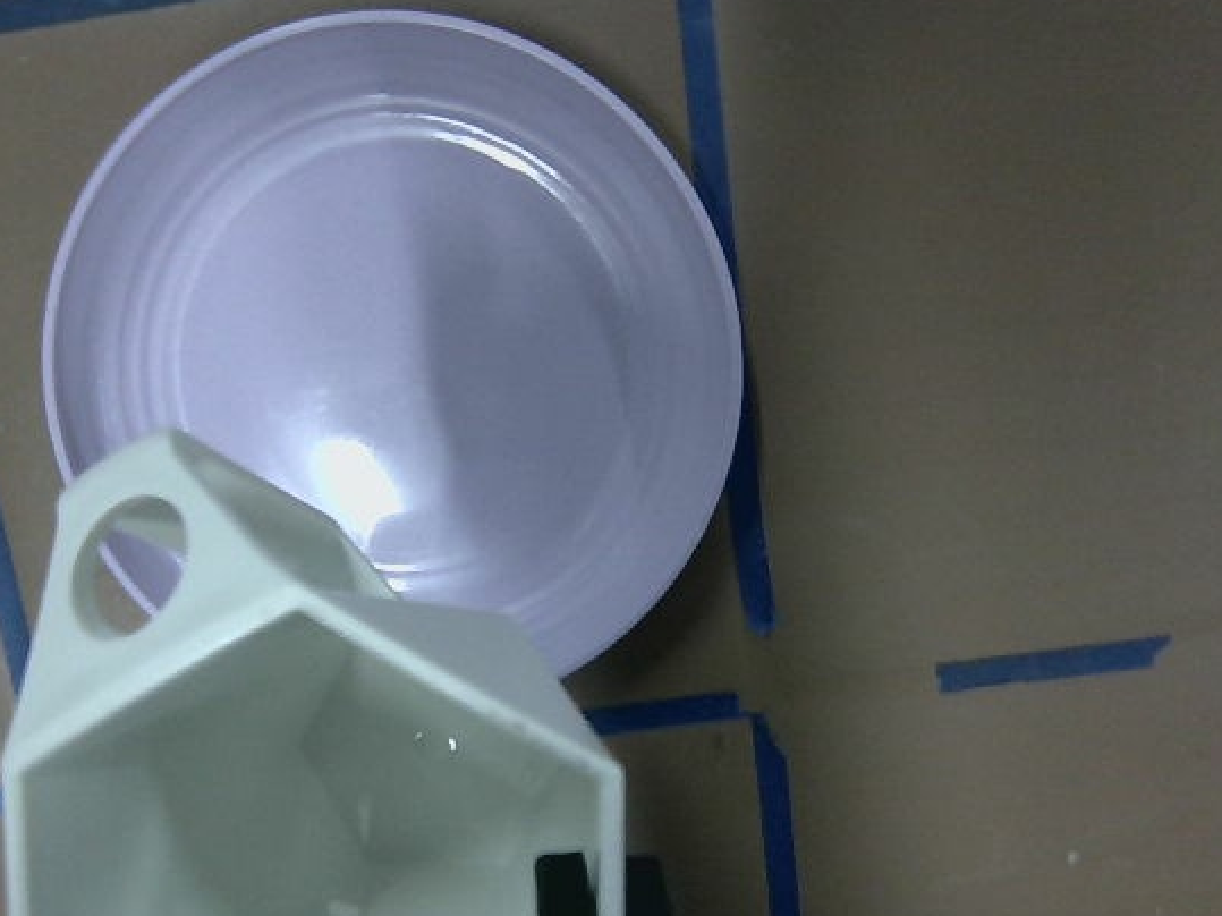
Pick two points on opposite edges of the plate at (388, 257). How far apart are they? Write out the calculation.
Real span ≈ 19.3 cm
Opposite edges: (91, 177), (736, 432)
Span in pixels = √((736 - 91)² + (432 - 177)²) = 694 px
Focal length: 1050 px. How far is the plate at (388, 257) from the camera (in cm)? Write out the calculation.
Distance = focal length · real span / span in pixels = 1050 · 19.3 / 694 = 29.2 cm
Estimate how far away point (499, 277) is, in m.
0.310
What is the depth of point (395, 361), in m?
0.317
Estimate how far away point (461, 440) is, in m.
0.321
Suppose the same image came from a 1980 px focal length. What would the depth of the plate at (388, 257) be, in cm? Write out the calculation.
Distance = focal length · real span / span in pixels = 1980 · 19.3 / 694 = 55.1 cm
